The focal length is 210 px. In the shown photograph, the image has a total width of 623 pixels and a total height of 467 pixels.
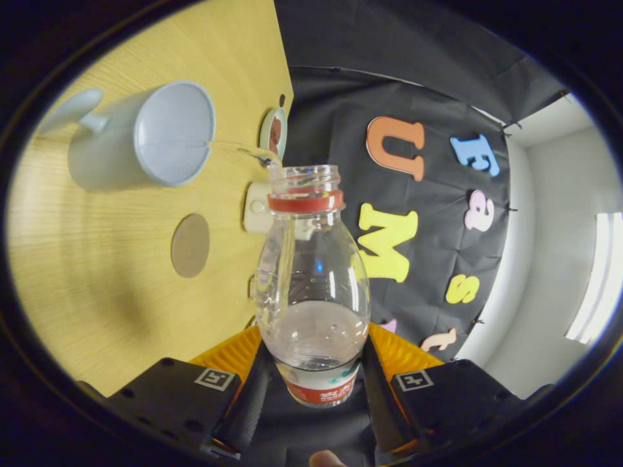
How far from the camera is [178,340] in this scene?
230mm

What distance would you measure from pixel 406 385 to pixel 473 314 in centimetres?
151.8

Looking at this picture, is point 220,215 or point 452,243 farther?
point 452,243

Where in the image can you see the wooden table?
(89, 292)

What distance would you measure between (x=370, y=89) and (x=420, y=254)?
0.977 m

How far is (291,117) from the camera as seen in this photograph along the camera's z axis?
80.2 cm

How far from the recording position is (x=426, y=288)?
36.78 inches

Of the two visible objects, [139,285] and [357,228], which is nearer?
[139,285]

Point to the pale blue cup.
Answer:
(168, 133)

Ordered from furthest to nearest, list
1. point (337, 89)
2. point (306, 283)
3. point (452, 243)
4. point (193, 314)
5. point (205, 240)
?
point (452, 243) → point (337, 89) → point (205, 240) → point (193, 314) → point (306, 283)

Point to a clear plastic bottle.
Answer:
[310,278]

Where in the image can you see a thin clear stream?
(239, 150)

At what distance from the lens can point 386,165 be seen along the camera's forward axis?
0.854m

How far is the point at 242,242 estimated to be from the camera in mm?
483

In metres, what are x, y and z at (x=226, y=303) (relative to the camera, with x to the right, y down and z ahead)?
(-0.182, 0.168, 0.404)

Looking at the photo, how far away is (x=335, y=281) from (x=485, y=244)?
4.464 ft

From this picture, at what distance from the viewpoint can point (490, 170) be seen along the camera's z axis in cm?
92.1

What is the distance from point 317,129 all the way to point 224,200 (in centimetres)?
63.0

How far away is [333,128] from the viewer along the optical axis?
80.9cm

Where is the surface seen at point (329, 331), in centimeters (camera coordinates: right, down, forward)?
(0.8, 5.0, 8.5)

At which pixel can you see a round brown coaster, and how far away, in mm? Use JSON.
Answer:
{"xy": [190, 245], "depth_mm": 284}

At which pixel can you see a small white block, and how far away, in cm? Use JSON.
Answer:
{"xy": [254, 207], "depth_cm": 45.0}

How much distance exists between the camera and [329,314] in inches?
3.35
